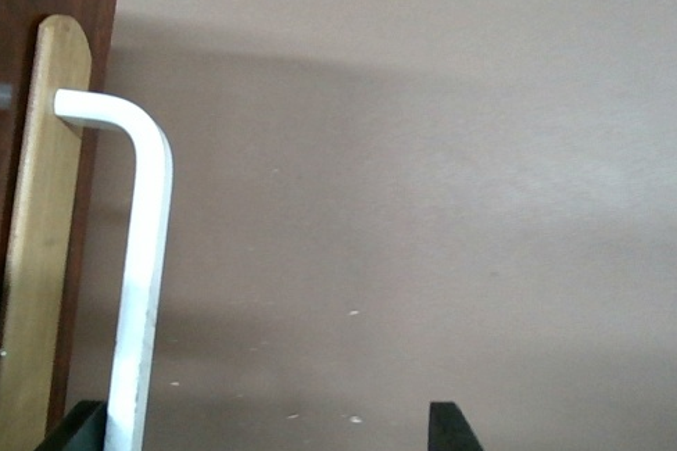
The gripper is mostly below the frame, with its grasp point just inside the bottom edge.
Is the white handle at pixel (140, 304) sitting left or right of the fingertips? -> Left
